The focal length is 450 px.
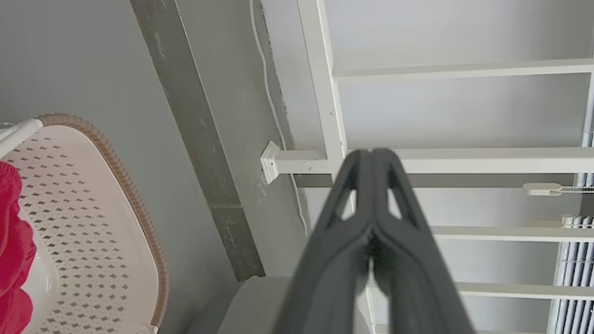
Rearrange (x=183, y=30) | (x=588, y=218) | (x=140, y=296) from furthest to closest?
(x=588, y=218) → (x=183, y=30) → (x=140, y=296)

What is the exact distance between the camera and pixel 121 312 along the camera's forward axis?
548 mm

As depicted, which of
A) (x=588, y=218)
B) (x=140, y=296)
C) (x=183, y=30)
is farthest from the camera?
(x=588, y=218)

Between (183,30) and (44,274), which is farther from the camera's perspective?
(183,30)

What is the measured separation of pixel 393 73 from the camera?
32.21 inches

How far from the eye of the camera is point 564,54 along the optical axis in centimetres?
91.2

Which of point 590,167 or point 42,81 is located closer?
point 42,81

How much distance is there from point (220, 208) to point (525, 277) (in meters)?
0.837

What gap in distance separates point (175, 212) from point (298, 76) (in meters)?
0.483

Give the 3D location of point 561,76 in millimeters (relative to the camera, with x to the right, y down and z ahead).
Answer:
(606, -207, 934)

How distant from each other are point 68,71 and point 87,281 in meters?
0.265

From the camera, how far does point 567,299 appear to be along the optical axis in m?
0.982

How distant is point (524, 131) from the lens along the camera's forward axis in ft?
3.397

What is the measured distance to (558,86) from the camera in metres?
0.947

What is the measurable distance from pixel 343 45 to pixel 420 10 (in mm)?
200

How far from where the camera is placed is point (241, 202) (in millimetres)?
902

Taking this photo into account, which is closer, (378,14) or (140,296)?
(140,296)

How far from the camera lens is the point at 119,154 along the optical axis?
686 mm

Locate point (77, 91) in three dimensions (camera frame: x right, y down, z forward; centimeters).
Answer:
(-28.7, -10.1, 61.4)

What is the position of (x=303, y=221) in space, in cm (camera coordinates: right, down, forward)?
(2.2, 14.9, 125.2)

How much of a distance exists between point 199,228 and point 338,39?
0.530 metres

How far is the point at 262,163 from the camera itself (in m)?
0.990

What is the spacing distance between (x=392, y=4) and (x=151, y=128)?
578 millimetres
